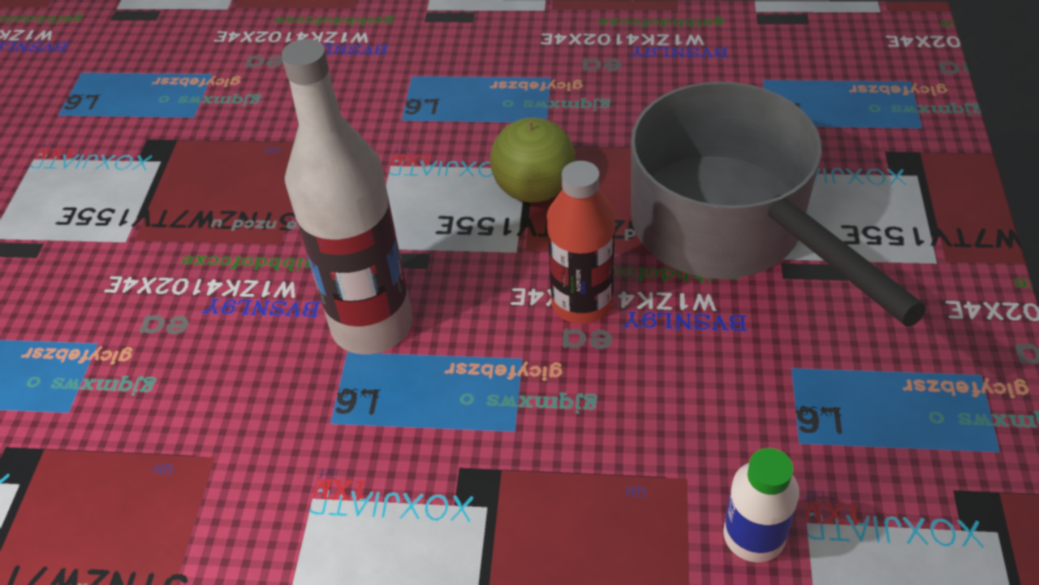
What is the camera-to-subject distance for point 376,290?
0.89 meters

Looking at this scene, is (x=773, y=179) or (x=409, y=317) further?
(x=773, y=179)

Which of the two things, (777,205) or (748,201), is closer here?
(777,205)

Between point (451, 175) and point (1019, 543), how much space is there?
0.62 metres

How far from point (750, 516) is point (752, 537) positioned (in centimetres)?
2.8

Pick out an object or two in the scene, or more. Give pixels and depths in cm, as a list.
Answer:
- bottle (761, 506): 74.8 cm

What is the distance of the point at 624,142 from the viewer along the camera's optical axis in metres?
1.11

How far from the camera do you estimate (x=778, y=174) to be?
1058 millimetres

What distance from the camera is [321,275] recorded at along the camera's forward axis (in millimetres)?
878

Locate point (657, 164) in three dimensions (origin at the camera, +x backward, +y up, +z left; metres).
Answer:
(-1.067, 0.128, -0.138)

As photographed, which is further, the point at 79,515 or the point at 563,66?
the point at 563,66

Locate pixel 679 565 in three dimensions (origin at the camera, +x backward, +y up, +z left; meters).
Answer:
(-0.804, -0.206, -0.121)

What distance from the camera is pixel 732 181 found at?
106.1 cm

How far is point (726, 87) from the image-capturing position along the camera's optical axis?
1.02 m

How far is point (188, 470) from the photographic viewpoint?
2.890 feet

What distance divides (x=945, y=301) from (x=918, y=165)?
17.7cm

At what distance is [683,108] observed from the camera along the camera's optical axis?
3.392 feet

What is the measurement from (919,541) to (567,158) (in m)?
0.46
